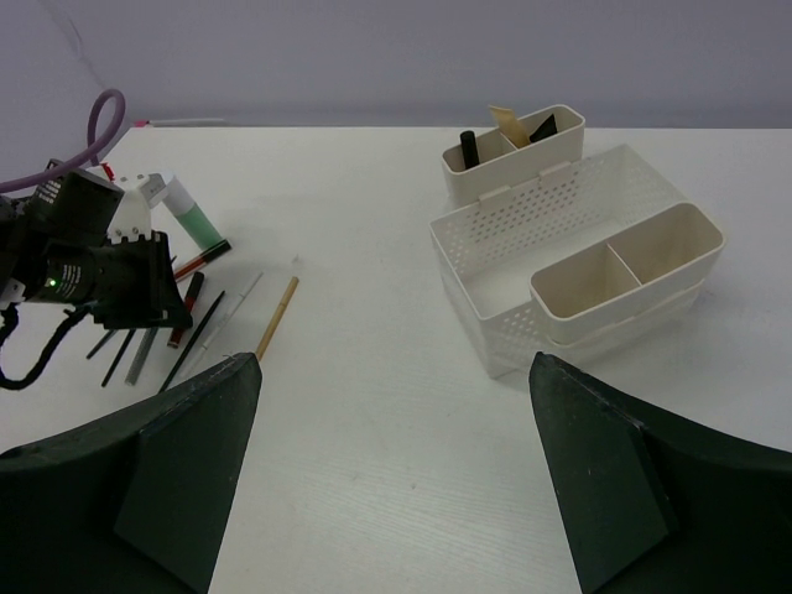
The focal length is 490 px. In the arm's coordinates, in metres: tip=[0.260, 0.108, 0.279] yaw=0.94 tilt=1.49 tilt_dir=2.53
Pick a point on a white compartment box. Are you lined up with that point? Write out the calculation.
White compartment box: at (520, 333)
Spot straight below the gripper: (479, 535)
Error right in the picture ≈ 0.051 m
Error up in the picture ≈ 0.127 m
Picture right, in the arm's axes = (cos(yaw), sin(yaw)) = (cos(0.94), sin(0.94)) = (0.590, 0.808)
Picture up, in the arm's axes = (-sin(yaw), cos(yaw)) = (-0.808, 0.590)
Move = error right · picture right + error up · picture up = 0.051 · (0.590, 0.808) + 0.127 · (-0.808, 0.590) = (-0.073, 0.116) m
New position = tip + move = (0.260, 0.108) + (-0.073, 0.116) = (0.187, 0.224) m
Distance to move = √((-0.073)² + 0.116²) = 0.137 m
Lined up (within 0.02 m)? 0.137 ≥ 0.02, so no
